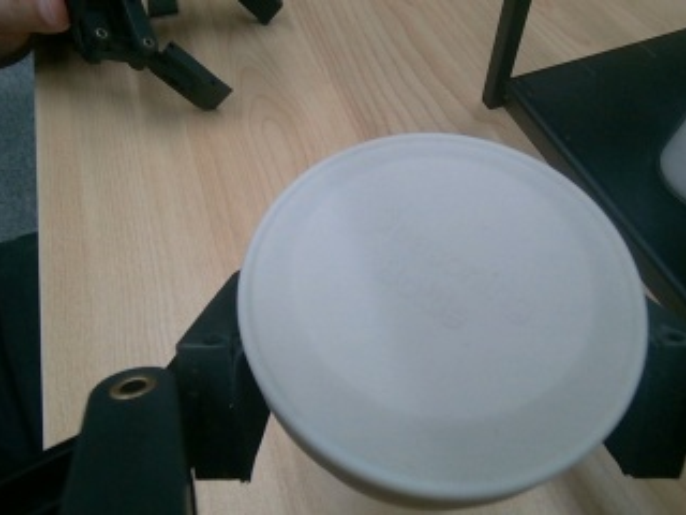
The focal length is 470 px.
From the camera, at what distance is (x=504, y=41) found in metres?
0.25

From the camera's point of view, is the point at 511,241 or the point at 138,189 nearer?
the point at 511,241

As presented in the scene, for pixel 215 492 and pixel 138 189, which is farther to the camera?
pixel 138 189

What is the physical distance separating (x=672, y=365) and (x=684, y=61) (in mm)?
303

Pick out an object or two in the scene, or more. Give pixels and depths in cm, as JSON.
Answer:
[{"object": "white round-lidded container", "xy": [442, 312], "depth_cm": 6.9}]

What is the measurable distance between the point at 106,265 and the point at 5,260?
80 millimetres

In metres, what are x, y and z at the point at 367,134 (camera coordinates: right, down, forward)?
(0.015, -0.074, 0.280)

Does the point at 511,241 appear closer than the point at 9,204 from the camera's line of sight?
Yes

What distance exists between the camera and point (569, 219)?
76 millimetres

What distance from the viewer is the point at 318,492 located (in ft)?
0.58

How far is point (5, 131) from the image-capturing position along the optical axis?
120.0 cm

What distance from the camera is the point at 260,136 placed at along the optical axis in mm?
282

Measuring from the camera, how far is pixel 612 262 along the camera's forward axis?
71 mm

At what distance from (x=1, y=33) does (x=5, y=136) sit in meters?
1.14

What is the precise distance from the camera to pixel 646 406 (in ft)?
0.22

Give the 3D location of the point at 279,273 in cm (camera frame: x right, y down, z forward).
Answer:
(-1.0, 0.2, 7.3)

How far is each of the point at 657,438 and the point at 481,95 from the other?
10.39 inches

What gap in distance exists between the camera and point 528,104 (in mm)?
268
